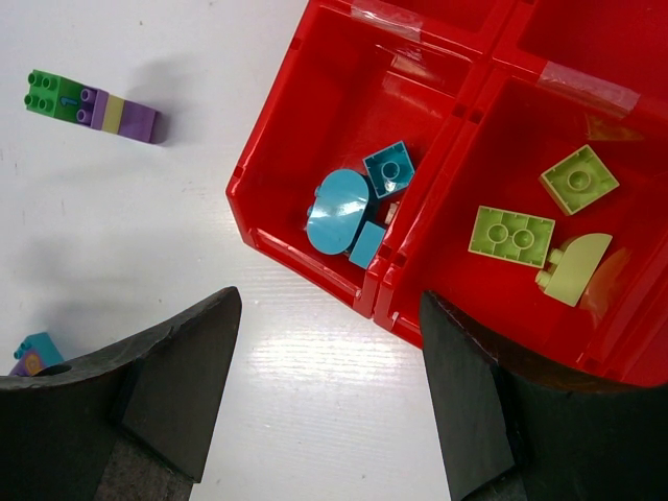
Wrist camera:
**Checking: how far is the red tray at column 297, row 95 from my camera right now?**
Estimated at 26.8 centimeters.

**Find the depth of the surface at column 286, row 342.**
Close to 34.7 centimeters.

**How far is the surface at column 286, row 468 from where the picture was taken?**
Looks like 35.2 centimeters.

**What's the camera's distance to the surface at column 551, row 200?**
Close to 27.3 centimeters.

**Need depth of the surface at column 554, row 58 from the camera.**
Approximately 26.9 centimeters.

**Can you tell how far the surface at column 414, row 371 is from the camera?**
Approximately 31.1 centimeters.

